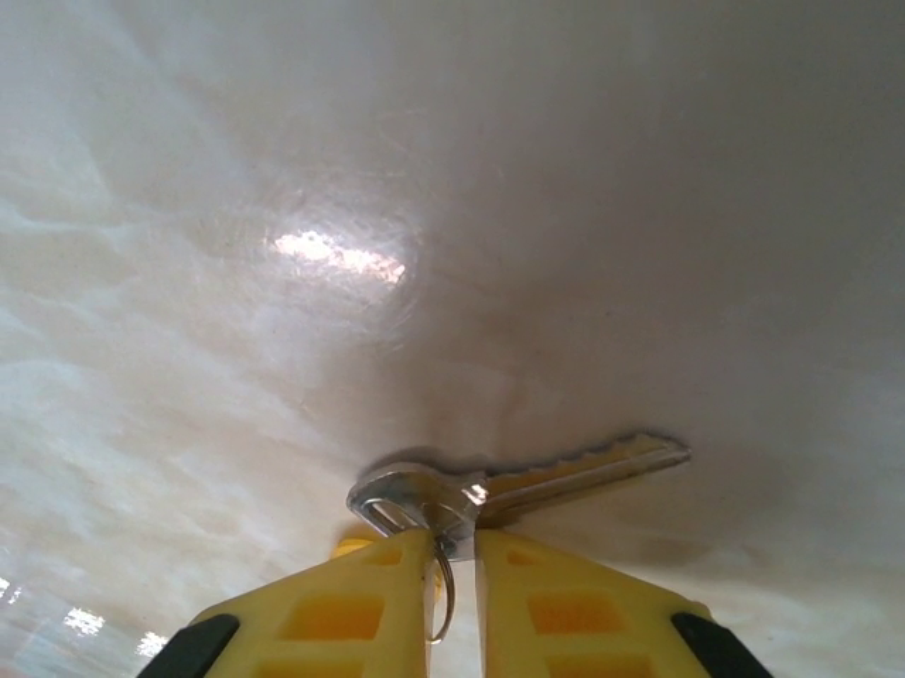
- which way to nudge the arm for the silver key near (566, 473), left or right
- right
